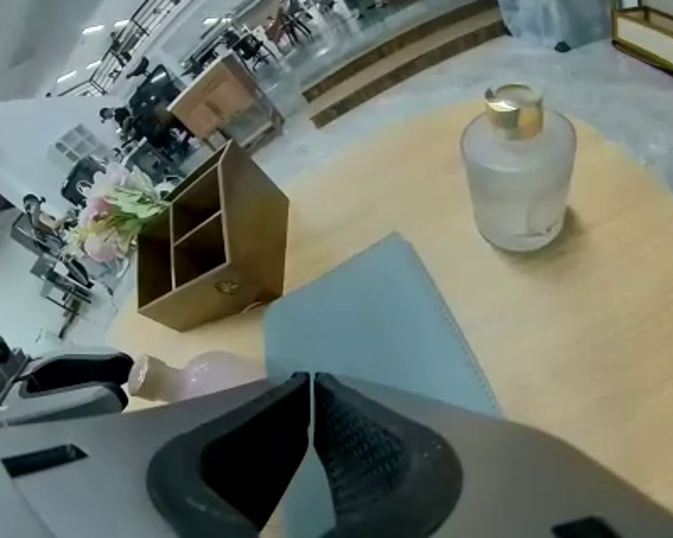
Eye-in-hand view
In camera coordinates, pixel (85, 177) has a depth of 227.9 cm.
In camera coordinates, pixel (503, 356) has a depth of 13.7 cm.
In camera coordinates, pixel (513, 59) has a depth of 94.3 cm.
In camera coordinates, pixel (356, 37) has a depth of 159.9 cm.
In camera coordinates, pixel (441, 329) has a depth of 15.6 cm.
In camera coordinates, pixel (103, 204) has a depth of 25.2 cm.
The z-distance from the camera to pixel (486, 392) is 12.6 cm.
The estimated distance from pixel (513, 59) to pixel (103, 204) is 173.2 cm.
